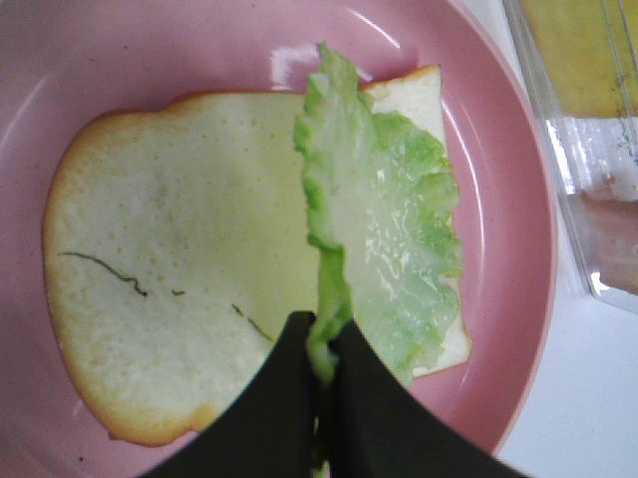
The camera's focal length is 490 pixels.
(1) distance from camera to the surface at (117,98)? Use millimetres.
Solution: roughly 149 mm
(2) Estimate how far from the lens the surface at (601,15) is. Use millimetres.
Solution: roughly 178 mm
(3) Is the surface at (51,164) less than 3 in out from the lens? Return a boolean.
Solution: false
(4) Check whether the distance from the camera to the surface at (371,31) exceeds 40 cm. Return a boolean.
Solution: false
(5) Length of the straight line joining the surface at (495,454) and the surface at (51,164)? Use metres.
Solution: roughly 0.181 m
